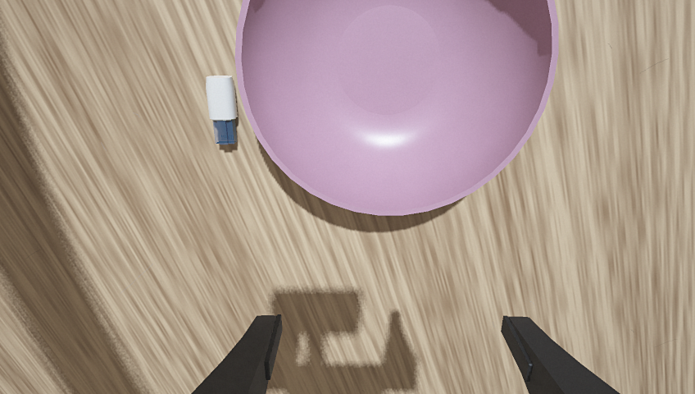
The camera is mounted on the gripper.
The distance between the lens and the surface at (240,290) is thirty-one centimetres.
Looking through the camera, the plug @ (222,107) is about twenty-four centimetres away.
Taking depth into account, the plug @ (222,107) and the bowl @ (394,93) are ten centimetres apart.
From the camera's viewpoint, the farther of the surface at (193,145) and the surface at (681,332) is the surface at (681,332).
